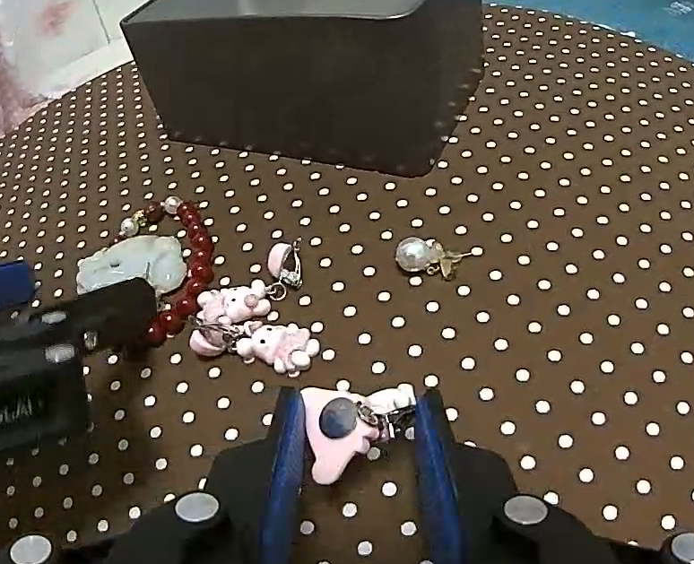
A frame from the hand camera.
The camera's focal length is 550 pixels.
Operator: Say the depth of point (x=44, y=142). Roughly is fine.
Robot: The depth is 305 mm.
Operator: Say the depth of point (x=678, y=457). Roughly is fine.
Robot: The depth is 125 mm.
Operator: Say the depth of point (x=52, y=64). Roughly is fine.
Robot: The depth is 1241 mm.
Operator: Say the depth of point (x=490, y=463). Roughly is fine.
Robot: The depth is 94 mm.
Operator: Say the depth of point (x=480, y=303). Roughly is fine.
Robot: The depth is 172 mm.
Operator: Say the depth of point (x=265, y=264). Roughly is fine.
Robot: The depth is 200 mm.
Operator: Could you work out the distance between point (x=678, y=457) and point (x=44, y=142)? Roughly is fine.
Robot: About 361 mm, straight-line.
